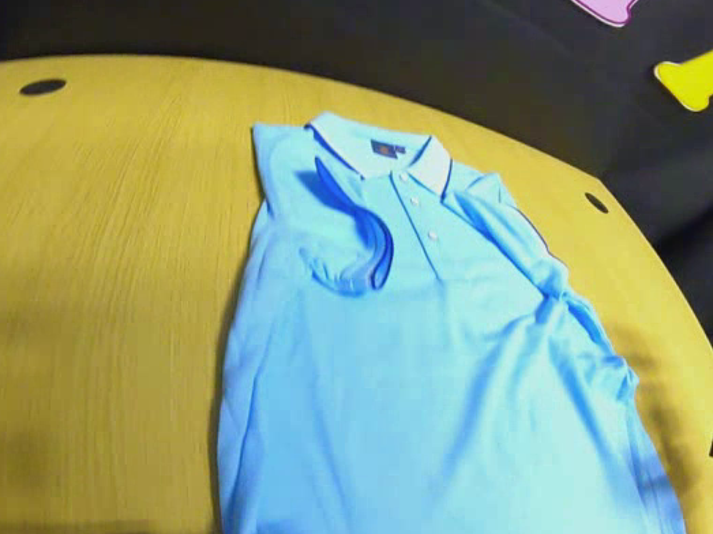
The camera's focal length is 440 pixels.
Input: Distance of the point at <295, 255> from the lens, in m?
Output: 0.281 m
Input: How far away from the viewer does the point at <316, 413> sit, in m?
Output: 0.213 m
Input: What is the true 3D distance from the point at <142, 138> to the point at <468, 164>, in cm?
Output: 38.7 cm
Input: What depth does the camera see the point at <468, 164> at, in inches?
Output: 21.6 in
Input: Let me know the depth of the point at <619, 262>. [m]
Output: 0.564 m
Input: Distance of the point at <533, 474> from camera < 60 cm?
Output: Yes
